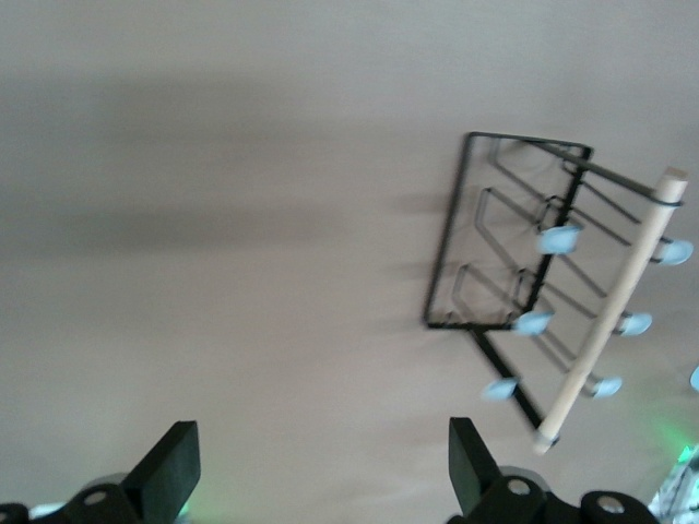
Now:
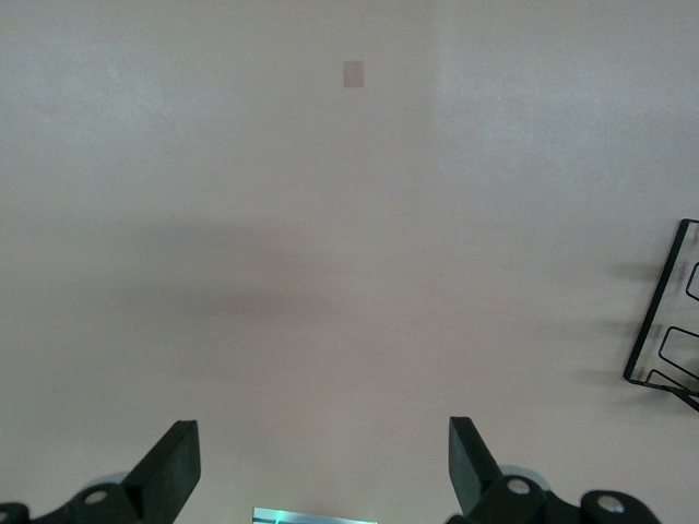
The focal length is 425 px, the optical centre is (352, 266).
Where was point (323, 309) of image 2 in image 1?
[25, 298]
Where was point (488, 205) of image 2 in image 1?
[208, 137]
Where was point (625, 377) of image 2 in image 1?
[424, 321]
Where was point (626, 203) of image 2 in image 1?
[396, 116]
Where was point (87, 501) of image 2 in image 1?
on the gripper
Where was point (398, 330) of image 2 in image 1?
[137, 309]
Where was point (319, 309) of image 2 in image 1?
[19, 299]
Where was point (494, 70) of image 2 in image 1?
out of view
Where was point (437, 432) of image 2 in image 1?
[225, 406]
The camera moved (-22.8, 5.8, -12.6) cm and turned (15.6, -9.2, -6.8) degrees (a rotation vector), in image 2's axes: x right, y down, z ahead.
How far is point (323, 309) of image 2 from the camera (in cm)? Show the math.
In image 1: (25, 298)
Lens distortion: small
Corrected for the turn = (25, 298) rotated by (-15.6, 9.2, 6.8) degrees = (103, 376)
Shift in x = 103 - 323 = -220 px
Pixels from centre = 103 - 352 = -249 px
Depth = (focal length * move right - pixels from centre * move ahead) / shift = (425 * (-22.8) - (-249) * (-12.6)) / (-220) = (-9690 - 3137.4) / (-220) = -12827.4 / (-220) = 58.3 cm
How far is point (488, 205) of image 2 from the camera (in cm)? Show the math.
In image 1: (208, 137)
Lens distortion: small
Corrected for the turn = (208, 137) rotated by (-15.6, 9.2, 6.8) degrees = (294, 248)
Shift in x = 294 - 488 = -194 px
Pixels from centre = 294 - 352 = -58 px
Depth = (focal length * move right - pixels from centre * move ahead) / shift = (425 * (-22.8) - (-58) * (-12.6)) / (-194) = (-9690 - 730.8) / (-194) = -10420.8 / (-194) = 53.7 cm
